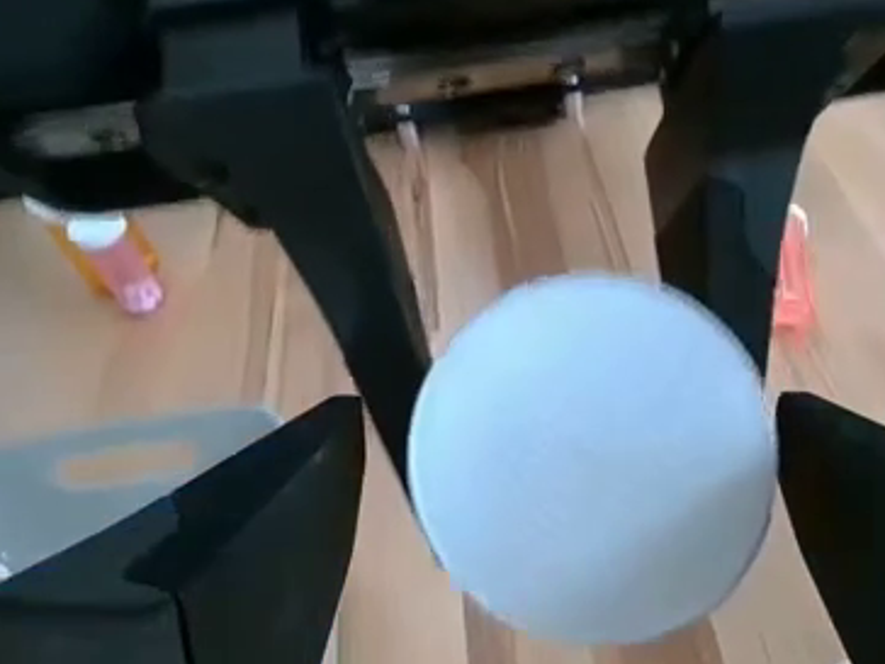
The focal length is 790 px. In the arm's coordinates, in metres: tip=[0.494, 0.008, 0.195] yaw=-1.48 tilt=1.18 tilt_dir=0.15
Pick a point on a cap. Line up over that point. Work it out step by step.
Cap: at (592, 460)
Where the gripper would land: (583, 420)
Offset right in the image ≈ 0.001 m
Offset up in the image ≈ -0.011 m
Image right, in the arm's axes = (cos(yaw), sin(yaw)) = (cos(-1.48), sin(-1.48)) = (0.091, -0.996)
Image up, in the arm's axes = (-sin(yaw), cos(yaw)) = (0.996, 0.091)
Move = offset right × image right + offset up × image up = 0.001 × (0.091, -0.996) + (-0.011) × (0.996, 0.091) = (-0.011, -0.002) m
Target = tip + move = (0.494, 0.008) + (-0.011, -0.002) = (0.483, 0.006) m
Distance to move = √((-0.011)² + (-0.002)²) = 0.011 m
Lined up to begin with (within 0.02 m)? 0.011 < 0.02, so yes
